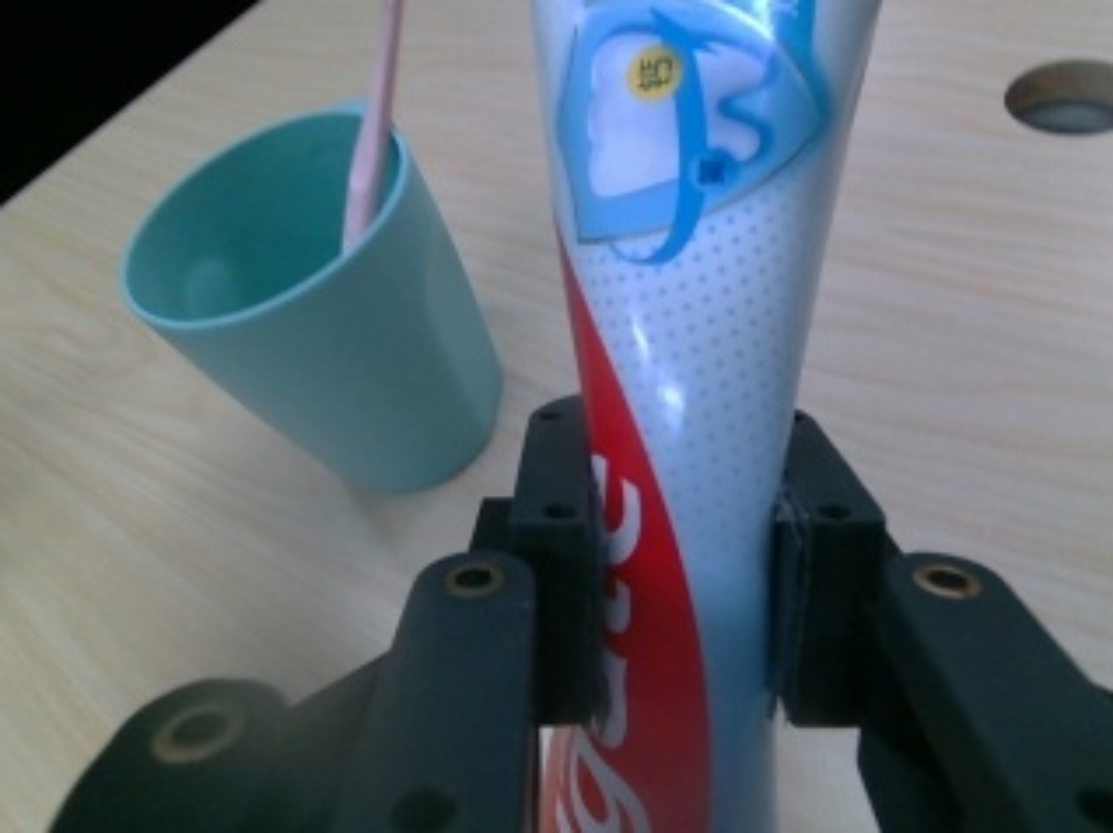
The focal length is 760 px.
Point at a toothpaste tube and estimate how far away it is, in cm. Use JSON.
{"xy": [705, 82], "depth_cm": 6.8}
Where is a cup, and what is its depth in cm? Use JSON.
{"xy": [337, 334], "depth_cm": 19.5}
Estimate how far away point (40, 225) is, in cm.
44.9
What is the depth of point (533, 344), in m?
0.293
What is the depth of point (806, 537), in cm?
7.7
